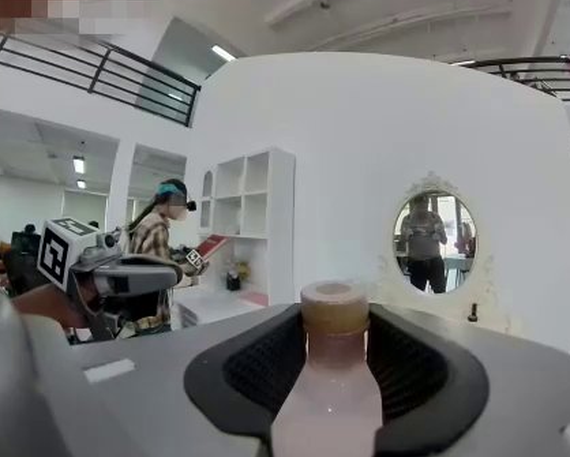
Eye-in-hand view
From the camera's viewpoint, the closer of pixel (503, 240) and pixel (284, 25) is pixel (503, 240).
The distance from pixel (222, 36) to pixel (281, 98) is 3.78 m.
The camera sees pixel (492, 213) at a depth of 0.71 m.
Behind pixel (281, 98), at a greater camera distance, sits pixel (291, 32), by 1.87 m.
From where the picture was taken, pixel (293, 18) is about 3.22 m away.
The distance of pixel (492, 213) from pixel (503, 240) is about 0.16 m.
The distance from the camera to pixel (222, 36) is 3.52 m.
